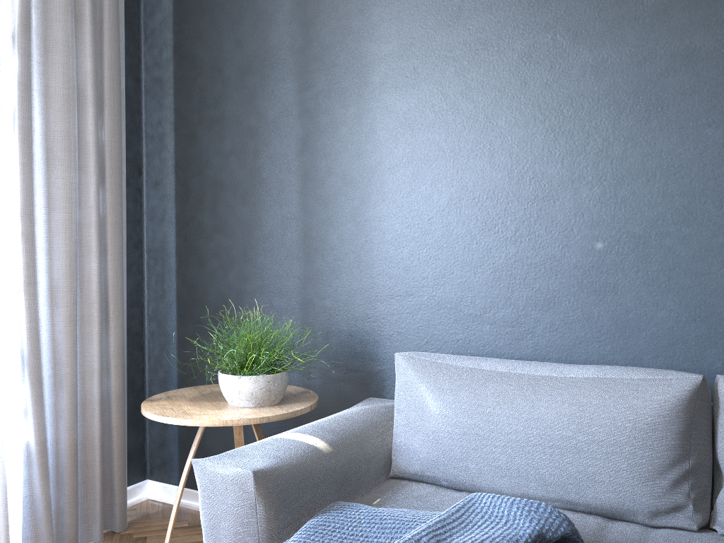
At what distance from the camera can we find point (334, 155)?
2.38 meters

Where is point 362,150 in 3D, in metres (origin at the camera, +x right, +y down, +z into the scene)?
(0.00, -0.48, 2.32)

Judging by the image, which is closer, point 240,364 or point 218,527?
point 218,527

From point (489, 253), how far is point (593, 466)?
782 mm

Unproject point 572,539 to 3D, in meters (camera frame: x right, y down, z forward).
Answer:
(0.46, 0.57, 1.37)

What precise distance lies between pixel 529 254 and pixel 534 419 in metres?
0.59

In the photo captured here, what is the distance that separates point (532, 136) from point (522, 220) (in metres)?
0.27

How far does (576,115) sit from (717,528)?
3.98 ft

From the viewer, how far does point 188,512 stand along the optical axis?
2.72 metres

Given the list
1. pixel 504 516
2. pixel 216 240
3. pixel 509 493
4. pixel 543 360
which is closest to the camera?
pixel 504 516

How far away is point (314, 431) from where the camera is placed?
178 cm

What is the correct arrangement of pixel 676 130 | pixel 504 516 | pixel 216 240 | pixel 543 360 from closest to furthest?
pixel 504 516 < pixel 676 130 < pixel 543 360 < pixel 216 240

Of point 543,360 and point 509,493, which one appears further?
point 543,360

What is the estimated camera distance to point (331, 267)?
2399mm

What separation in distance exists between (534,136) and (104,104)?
162 centimetres

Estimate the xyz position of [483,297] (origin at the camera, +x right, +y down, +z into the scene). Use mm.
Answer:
(411, 53, 2114)

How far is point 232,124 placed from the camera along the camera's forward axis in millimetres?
2610

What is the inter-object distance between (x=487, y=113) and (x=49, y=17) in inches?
62.9

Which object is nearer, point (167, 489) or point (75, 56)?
point (75, 56)

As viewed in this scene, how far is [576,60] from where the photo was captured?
6.41 feet

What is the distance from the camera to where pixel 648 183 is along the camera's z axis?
186 centimetres

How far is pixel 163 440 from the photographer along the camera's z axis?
9.34ft

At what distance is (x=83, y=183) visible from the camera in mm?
2362
